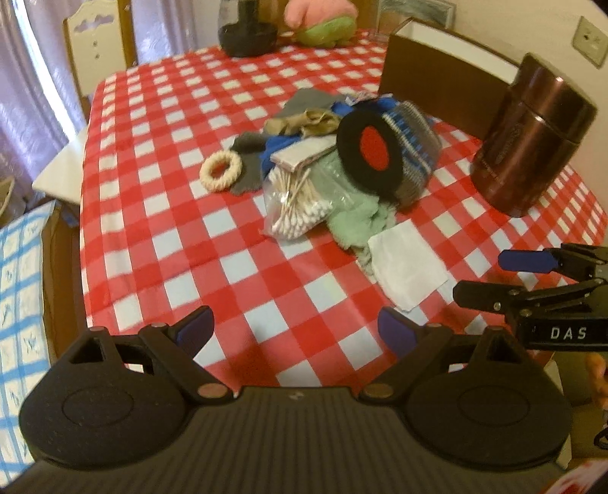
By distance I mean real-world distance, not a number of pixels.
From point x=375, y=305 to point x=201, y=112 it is 35.1 centimeters.
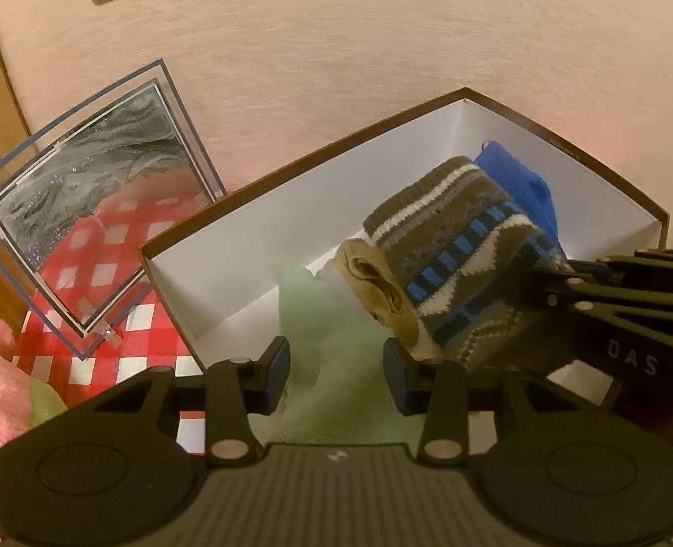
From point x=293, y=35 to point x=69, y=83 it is 24.6 centimeters.
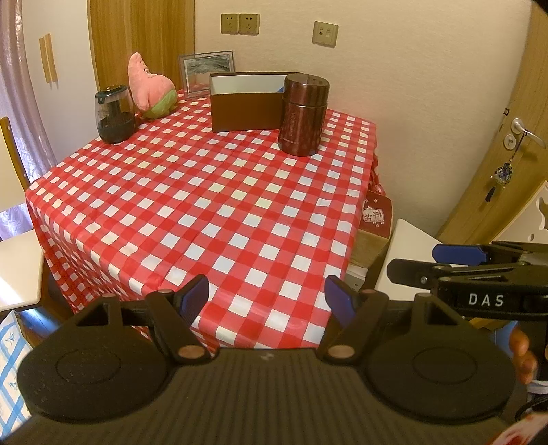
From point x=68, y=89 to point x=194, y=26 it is 59.1 centimeters.
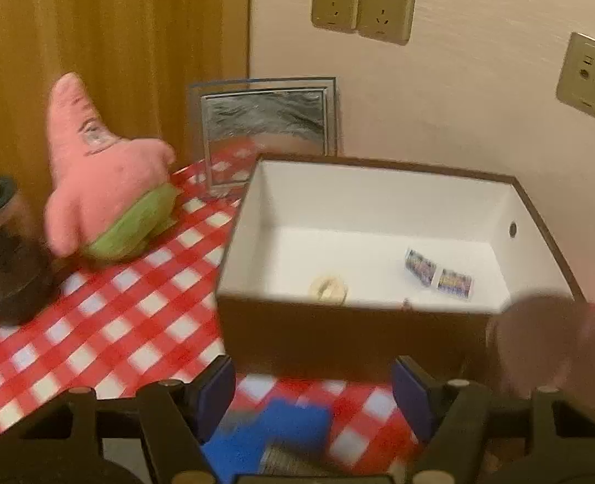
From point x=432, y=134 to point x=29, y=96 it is 55.8 centimeters.
